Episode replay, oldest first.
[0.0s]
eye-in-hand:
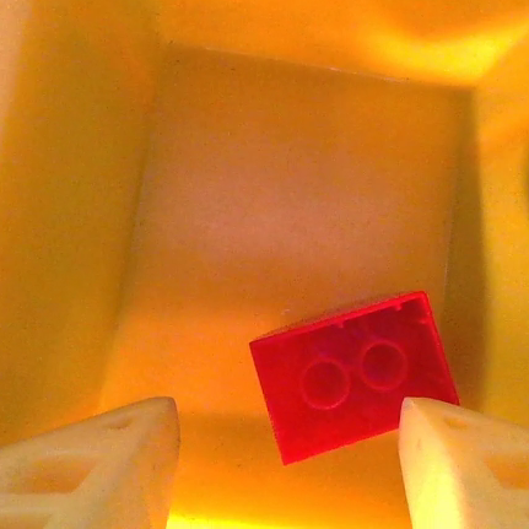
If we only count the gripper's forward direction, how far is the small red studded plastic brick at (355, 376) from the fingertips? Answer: Looking down the gripper's axis, the fingertips are behind the small red studded plastic brick at (355, 376) by 2.1 cm.
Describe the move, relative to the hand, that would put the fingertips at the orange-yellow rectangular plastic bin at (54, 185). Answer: Along the gripper's own axes, the orange-yellow rectangular plastic bin at (54, 185) is offset from the fingertips by 4.4 cm left, 4.3 cm up and 1.6 cm forward.
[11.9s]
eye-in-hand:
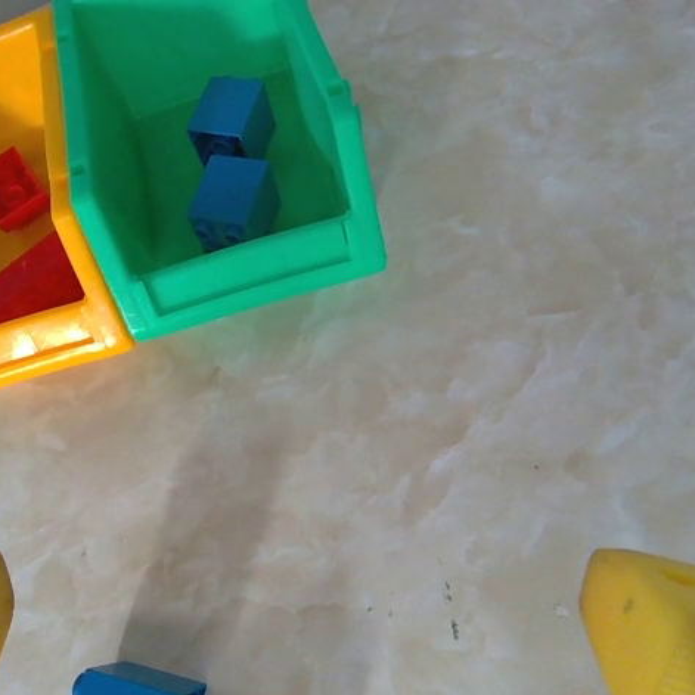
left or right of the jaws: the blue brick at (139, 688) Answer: To grasp the blue brick at (139, 688), the jaws have to slide left.
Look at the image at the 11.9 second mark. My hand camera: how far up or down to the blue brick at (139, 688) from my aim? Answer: To bring the jaws onto the blue brick at (139, 688) vertically in the wrist view, the gripper should travel 12.5 cm down.
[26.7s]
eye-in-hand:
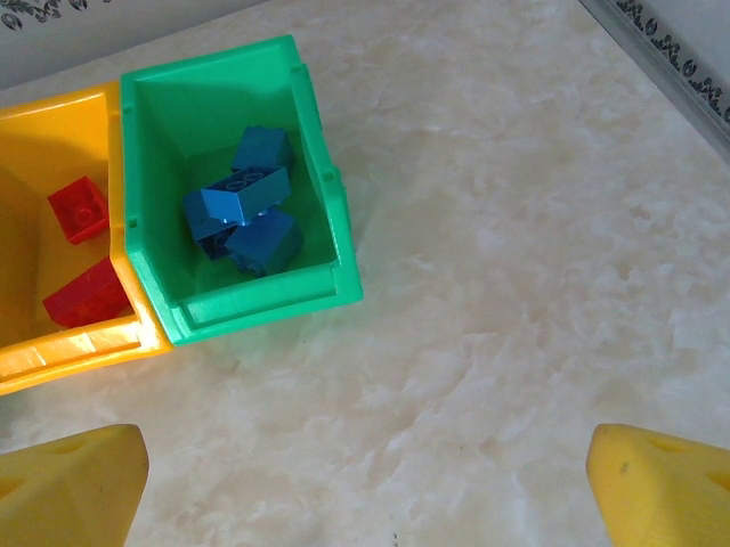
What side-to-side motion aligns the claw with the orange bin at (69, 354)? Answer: The left/right displacement of the orange bin at (69, 354) relative to the tool tip is 17.9 cm left.
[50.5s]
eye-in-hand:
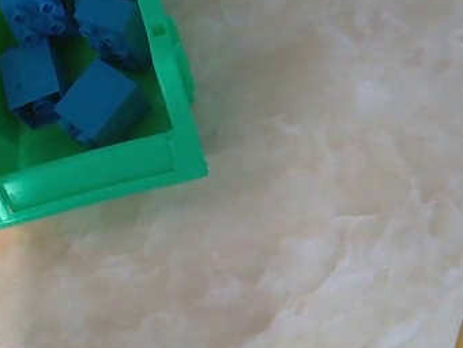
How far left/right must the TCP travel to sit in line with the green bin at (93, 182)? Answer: To line the gripper up with the green bin at (93, 182), it needs to move 4.8 cm left.
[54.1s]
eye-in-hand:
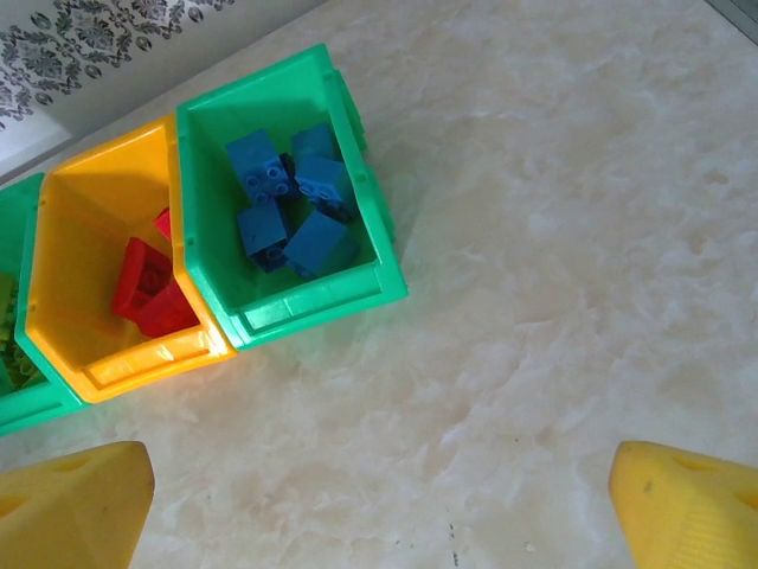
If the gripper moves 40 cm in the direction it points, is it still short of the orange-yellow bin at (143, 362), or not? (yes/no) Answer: No.
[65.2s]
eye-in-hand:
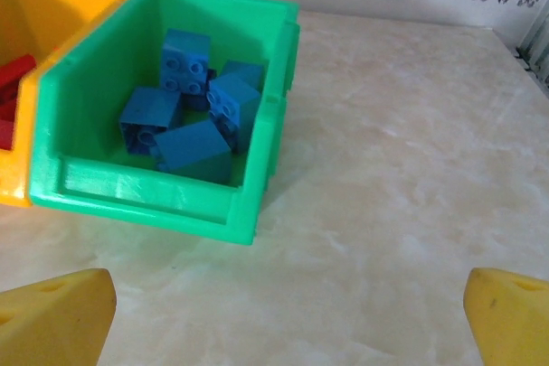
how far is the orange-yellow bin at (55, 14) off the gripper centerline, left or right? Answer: The arm's lateral step to align the jaws with the orange-yellow bin at (55, 14) is 19.4 cm left.
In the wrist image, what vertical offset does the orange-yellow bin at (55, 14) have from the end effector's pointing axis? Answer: The tool-frame vertical offset from the gripper line to the orange-yellow bin at (55, 14) comes out to 4.9 cm up.
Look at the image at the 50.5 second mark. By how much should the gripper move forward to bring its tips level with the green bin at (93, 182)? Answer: Counting only the direction the gripper points, the green bin at (93, 182) is ahead of the jaw tips by 16.9 cm.
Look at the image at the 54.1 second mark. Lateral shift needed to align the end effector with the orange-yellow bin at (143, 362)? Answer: The left-right offset of the orange-yellow bin at (143, 362) with respect to the end effector is 16.0 cm left.
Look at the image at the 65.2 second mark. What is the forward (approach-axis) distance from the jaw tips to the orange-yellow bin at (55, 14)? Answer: Counting only the direction the gripper points, the orange-yellow bin at (55, 14) is ahead of the jaw tips by 24.5 cm.
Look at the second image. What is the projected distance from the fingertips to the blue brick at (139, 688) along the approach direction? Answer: The forward offset of the blue brick at (139, 688) from the gripper's fingertips along the approach axis is 6.8 cm.
